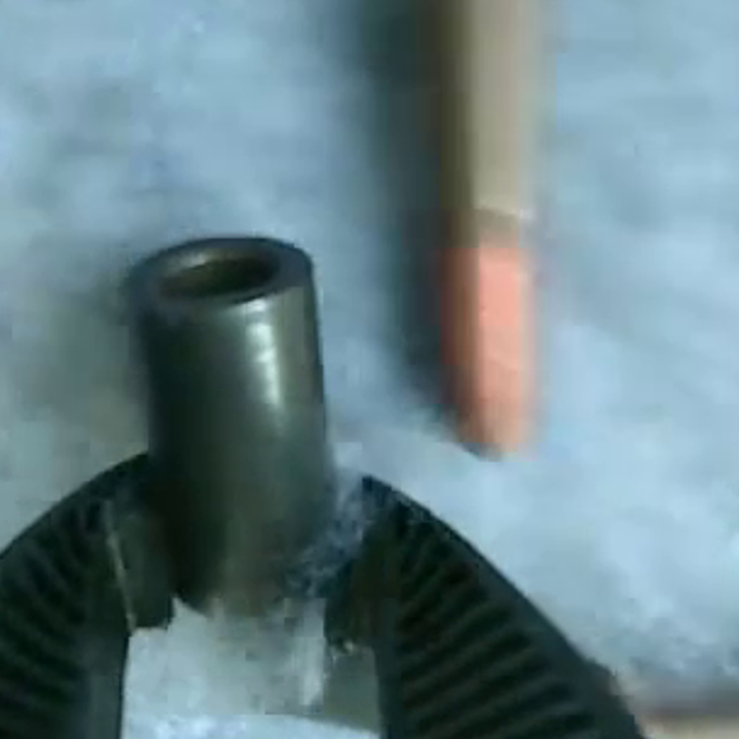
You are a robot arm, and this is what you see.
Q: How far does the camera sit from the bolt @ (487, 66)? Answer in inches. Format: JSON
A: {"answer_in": 3.7}
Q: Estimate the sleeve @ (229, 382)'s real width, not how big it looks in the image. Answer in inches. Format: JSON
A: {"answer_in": 0.7}
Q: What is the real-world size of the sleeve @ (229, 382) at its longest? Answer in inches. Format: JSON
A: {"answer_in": 1.5}
